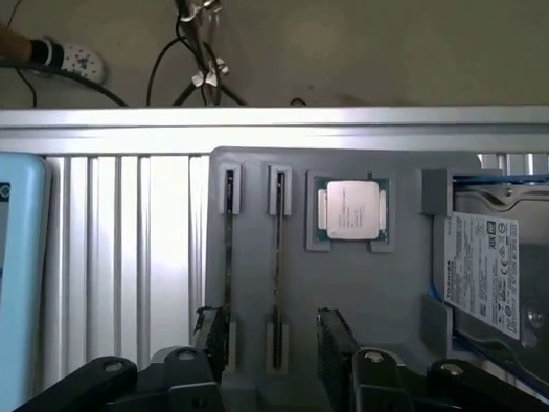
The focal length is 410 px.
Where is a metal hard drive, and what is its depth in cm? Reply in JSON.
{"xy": [534, 349], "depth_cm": 19.8}
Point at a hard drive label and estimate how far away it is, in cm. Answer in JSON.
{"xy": [481, 244], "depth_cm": 24.2}
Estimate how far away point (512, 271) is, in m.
0.215
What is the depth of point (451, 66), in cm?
118.3
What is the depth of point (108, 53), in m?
1.197
